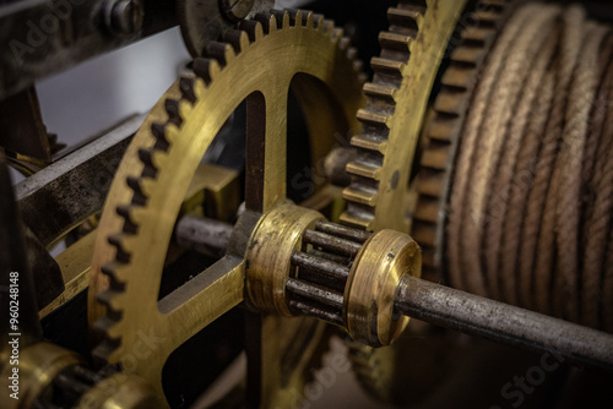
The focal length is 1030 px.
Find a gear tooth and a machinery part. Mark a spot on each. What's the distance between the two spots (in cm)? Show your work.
Gear tooth: at (396, 41), depth ≈ 58.4 cm
Machinery part: at (177, 163), depth ≈ 49.4 cm
Difference across the image ≈ 13.5 cm
Depth difference = 58.4 - 49.4 = 9.0 cm
Straight-line distance = √(difference across the image² + depth difference²) = √(13.5² + 9.0²) = 16.2 cm
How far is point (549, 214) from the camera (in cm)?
64.5
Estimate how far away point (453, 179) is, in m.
0.669
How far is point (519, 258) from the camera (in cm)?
67.2
